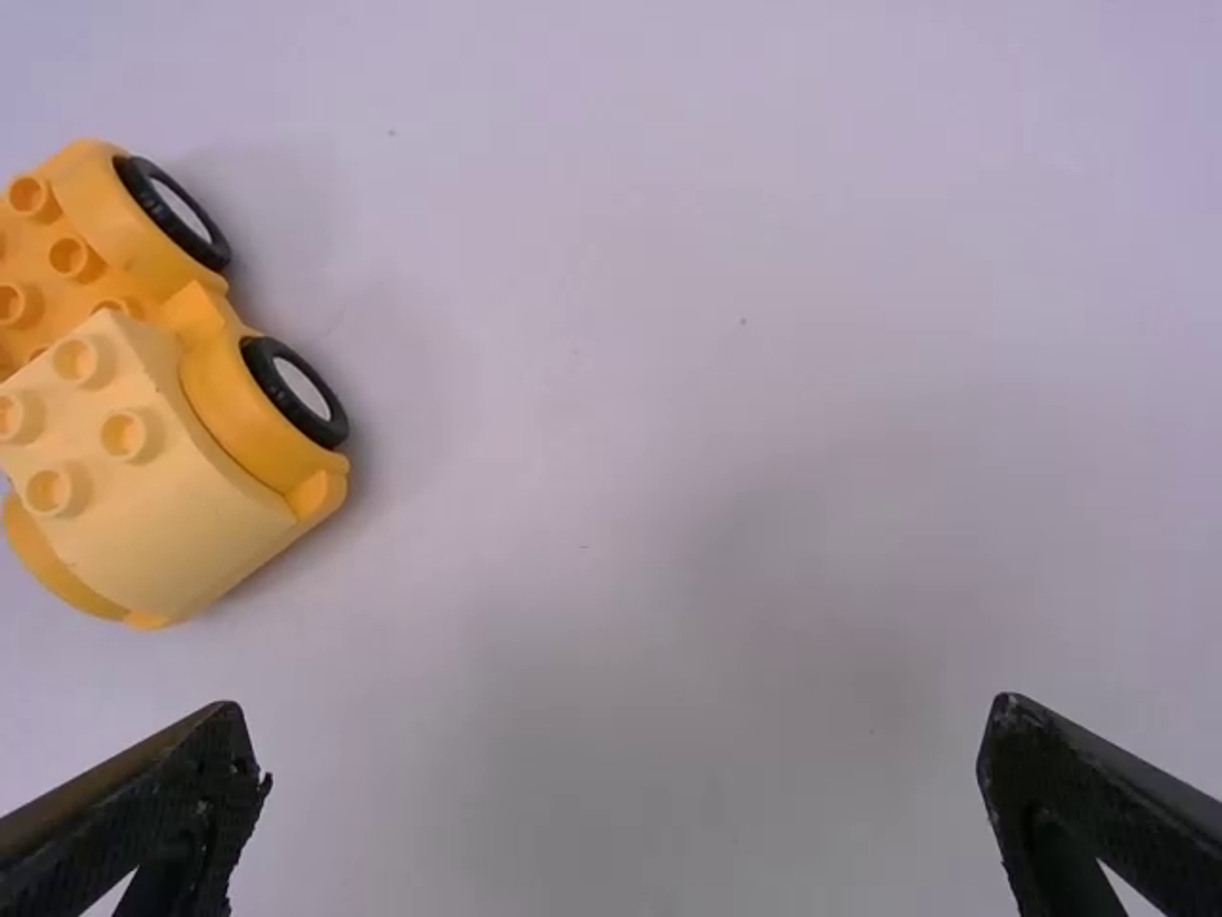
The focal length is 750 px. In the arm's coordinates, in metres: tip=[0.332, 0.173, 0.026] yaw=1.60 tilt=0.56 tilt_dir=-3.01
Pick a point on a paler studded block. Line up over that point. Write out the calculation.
Paler studded block: at (146, 470)
Going straight down, the gripper lands at: (640, 663)
Offset right in the image ~ -0.084 m
Offset up in the image ~ 0.038 m
Image right, in the arm's axes = (cos(yaw), sin(yaw)) = (cos(1.60), sin(1.60)) = (-0.029, 1.000)
Image up, in the arm's axes = (-sin(yaw), cos(yaw)) = (-1.000, -0.029)
Move = offset right * image right + offset up * image up = -0.084 * (-0.029, 1.000) + 0.038 * (-1.000, -0.029) = (-0.036, -0.085) m
New position = tip + move = (0.332, 0.173) + (-0.036, -0.085) = (0.296, 0.088) m
Length of the move = sqrt((-0.036)**2 + (-0.085)**2) = 0.092 m
Already lined up (within 0.02 m)? 0.092 >= 0.02, so no
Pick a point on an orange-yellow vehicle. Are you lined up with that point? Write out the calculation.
Orange-yellow vehicle: at (249, 392)
Going straight down, the gripper lands at: (640, 663)
Offset right in the image ~ -0.069 m
Offset up in the image ~ 0.053 m
Image right, in the arm's axes = (cos(yaw), sin(yaw)) = (cos(1.60), sin(1.60)) = (-0.029, 1.000)
Image up, in the arm's axes = (-sin(yaw), cos(yaw)) = (-1.000, -0.029)
Move = offset right * image right + offset up * image up = -0.069 * (-0.029, 1.000) + 0.053 * (-1.000, -0.029) = (-0.051, -0.071) m
New position = tip + move = (0.332, 0.173) + (-0.051, -0.071) = (0.281, 0.102) m
Length of the move = sqrt((-0.051)**2 + (-0.071)**2) = 0.087 m
Lined up (within 0.02 m)? 0.087 >= 0.02, so no
